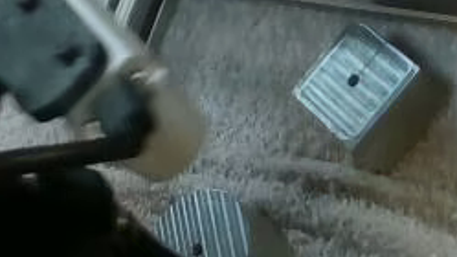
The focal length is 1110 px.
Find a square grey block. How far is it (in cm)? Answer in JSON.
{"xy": [369, 94], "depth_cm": 40.9}
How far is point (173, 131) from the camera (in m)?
0.244
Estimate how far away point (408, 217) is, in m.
0.418
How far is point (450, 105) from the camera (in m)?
0.425
